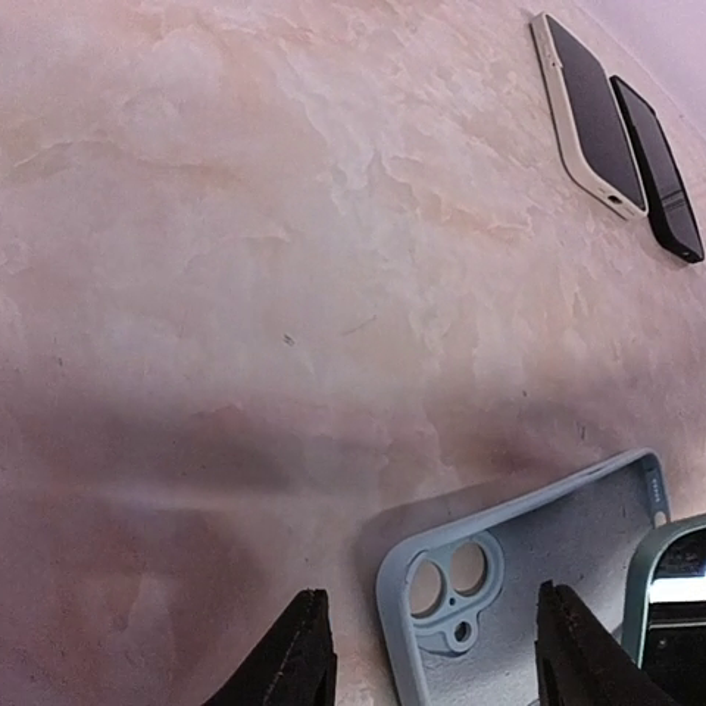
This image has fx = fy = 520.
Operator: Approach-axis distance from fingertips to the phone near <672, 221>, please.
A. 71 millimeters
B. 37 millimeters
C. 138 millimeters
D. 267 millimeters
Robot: D.
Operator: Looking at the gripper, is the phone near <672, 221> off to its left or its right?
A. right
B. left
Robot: A.
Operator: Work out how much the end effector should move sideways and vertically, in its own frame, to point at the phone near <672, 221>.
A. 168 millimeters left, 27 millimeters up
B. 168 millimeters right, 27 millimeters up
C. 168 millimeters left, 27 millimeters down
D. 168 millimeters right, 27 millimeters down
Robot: B.
